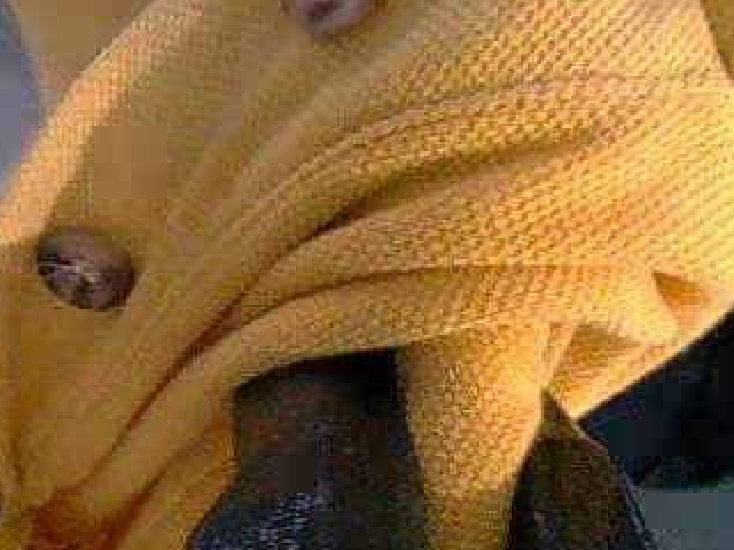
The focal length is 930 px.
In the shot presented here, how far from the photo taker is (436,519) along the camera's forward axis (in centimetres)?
7.0

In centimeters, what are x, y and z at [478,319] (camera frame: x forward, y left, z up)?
(7.3, -0.9, -0.4)

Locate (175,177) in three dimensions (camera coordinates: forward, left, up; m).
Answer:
(0.099, 0.020, 0.010)

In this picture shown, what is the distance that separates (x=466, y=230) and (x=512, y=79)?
1.2 cm

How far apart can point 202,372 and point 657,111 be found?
4.6cm

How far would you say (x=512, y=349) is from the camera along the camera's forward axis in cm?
7.4

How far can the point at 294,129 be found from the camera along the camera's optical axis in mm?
84

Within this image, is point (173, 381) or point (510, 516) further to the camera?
point (173, 381)

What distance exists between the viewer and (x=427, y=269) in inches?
2.96

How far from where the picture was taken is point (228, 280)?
0.09 m

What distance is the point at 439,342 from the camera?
0.07 meters

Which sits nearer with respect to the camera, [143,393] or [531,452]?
[531,452]

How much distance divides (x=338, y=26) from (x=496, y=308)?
0.097ft

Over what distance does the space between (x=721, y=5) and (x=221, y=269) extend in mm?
52

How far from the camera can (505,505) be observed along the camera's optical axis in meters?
0.07

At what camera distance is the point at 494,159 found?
0.08m

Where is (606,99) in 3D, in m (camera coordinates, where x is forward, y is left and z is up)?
(0.075, -0.018, 0.013)

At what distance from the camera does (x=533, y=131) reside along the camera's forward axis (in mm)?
75

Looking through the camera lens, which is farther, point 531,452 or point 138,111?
point 138,111
